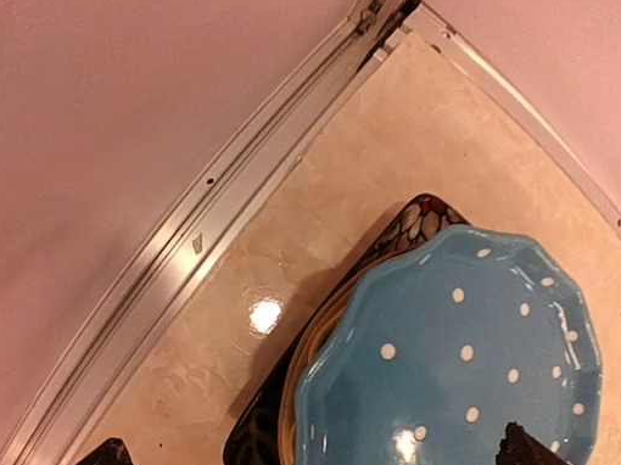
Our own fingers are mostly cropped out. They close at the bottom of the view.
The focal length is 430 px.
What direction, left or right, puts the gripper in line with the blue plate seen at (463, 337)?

Right!

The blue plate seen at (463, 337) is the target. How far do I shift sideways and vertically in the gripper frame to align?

Right: 75 mm and down: 40 mm

